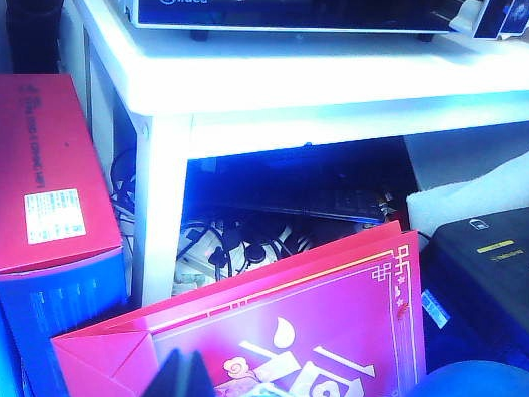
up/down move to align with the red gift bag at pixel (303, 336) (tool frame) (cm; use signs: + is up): -32.0
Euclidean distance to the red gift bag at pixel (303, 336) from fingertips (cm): 44.0
